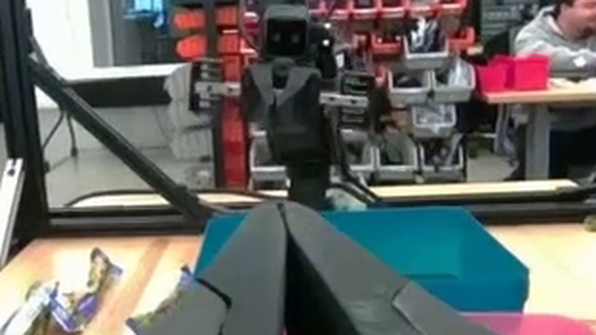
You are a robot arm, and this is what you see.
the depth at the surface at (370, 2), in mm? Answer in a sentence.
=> From where the picture was taken, the surface at (370, 2) is about 2160 millimetres away.
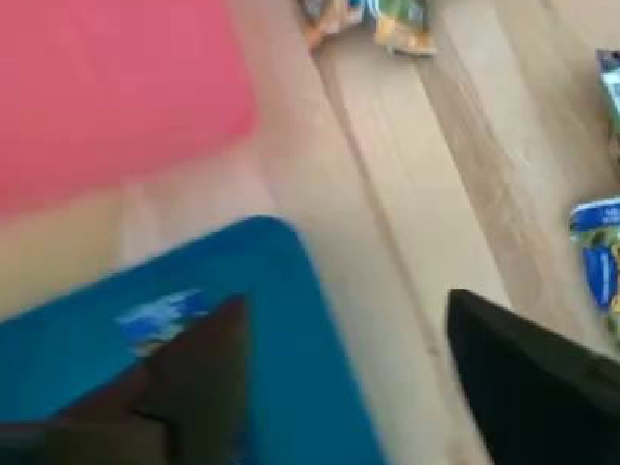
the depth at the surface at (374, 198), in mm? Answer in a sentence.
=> From where the picture was taken, the surface at (374, 198) is about 264 millimetres away.
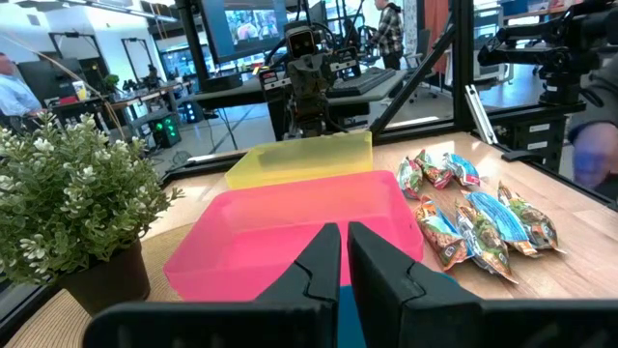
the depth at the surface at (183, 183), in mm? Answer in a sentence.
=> From where the picture was taken, the surface at (183, 183) is about 747 millimetres away.
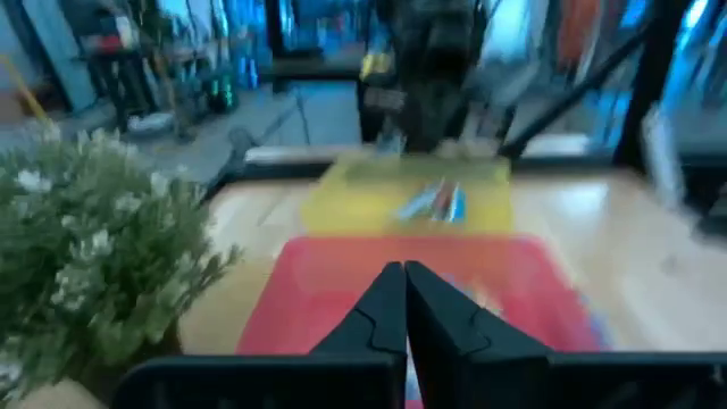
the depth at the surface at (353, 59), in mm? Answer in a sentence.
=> From where the picture was taken, the surface at (353, 59) is about 1038 millimetres away.
